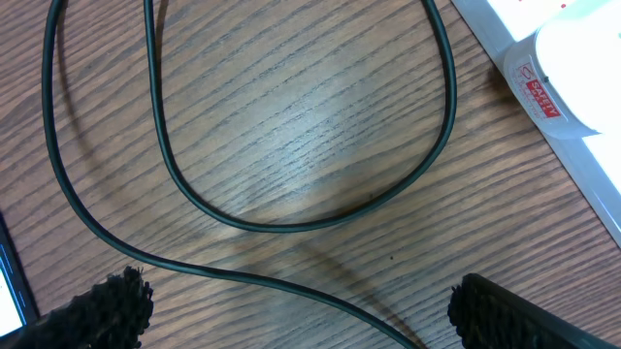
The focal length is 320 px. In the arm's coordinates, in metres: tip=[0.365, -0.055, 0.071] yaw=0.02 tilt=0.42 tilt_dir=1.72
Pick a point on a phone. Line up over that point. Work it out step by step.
Phone: pixel (17, 308)
Where the gripper would land: (316, 233)
Gap right in the picture ~ -0.172 m
Gap up in the picture ~ -0.046 m
Picture right, in the arm's axes = (cos(yaw), sin(yaw)) = (cos(0.02), sin(0.02)) = (1.000, 0.020)
Picture up, in the arm's axes = (-sin(yaw), cos(yaw)) = (-0.020, 1.000)
Move = gap right * picture right + gap up * picture up = -0.172 * (1.000, 0.020) + (-0.046) * (-0.020, 1.000) = (-0.171, -0.049) m
Target = tip + move = (0.365, -0.055) + (-0.171, -0.049) = (0.194, -0.104) m
Distance to move = sqrt((-0.171)**2 + (-0.049)**2) = 0.178 m
Already lined up (within 0.02 m)? 0.178 >= 0.02, so no
